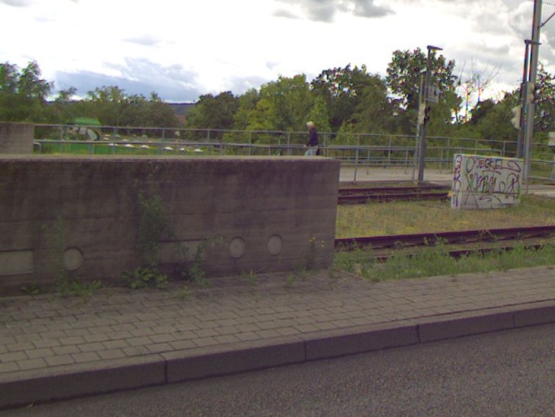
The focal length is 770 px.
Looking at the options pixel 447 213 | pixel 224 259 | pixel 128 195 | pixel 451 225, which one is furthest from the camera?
pixel 447 213

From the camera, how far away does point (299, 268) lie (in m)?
7.21

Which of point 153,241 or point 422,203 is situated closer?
point 153,241

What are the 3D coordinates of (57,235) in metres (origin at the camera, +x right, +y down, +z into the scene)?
(-1.74, 0.19, 6.21)

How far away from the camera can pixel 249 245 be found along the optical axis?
7168mm

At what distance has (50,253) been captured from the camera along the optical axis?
6163mm

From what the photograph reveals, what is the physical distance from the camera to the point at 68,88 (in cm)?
2927

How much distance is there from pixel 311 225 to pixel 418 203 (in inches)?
426

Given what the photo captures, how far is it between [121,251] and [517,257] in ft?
17.5

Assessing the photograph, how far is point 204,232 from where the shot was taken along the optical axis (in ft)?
22.3

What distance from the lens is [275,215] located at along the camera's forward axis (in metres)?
7.27

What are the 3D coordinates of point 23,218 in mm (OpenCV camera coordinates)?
(-1961, 68, 6077)

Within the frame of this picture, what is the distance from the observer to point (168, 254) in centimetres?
672

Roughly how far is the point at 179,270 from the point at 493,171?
1418 centimetres

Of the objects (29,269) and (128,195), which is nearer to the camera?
(29,269)

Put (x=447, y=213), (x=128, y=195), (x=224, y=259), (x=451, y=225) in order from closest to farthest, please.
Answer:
(x=128, y=195) → (x=224, y=259) → (x=451, y=225) → (x=447, y=213)

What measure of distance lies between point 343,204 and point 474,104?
64671mm

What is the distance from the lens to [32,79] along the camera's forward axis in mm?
30780

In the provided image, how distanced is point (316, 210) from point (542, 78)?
244 feet

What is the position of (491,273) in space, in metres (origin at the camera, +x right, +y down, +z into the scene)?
(2.06, 0.59, 7.43)

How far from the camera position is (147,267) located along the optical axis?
6620mm

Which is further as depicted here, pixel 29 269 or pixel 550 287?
pixel 550 287

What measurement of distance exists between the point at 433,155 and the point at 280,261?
27599 millimetres
